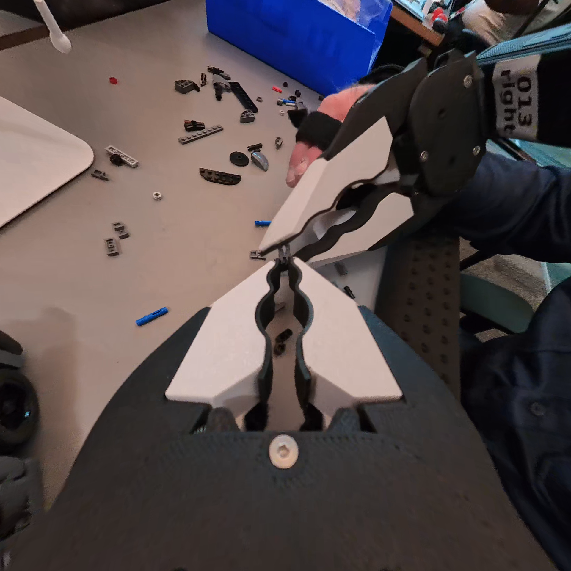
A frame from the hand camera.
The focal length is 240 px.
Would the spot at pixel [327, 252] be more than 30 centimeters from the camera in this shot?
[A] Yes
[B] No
[B]
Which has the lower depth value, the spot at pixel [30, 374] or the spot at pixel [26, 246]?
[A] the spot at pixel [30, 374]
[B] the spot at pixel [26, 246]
[A]
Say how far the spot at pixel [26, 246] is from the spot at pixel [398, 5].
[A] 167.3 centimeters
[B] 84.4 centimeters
[A]
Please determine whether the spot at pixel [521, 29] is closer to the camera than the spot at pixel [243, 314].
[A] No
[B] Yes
[A]
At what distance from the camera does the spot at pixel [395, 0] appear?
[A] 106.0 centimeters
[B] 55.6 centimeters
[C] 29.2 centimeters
[A]
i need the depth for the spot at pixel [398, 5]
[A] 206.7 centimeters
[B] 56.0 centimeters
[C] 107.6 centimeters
[C]
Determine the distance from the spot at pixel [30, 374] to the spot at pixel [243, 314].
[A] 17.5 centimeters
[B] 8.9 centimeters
[A]
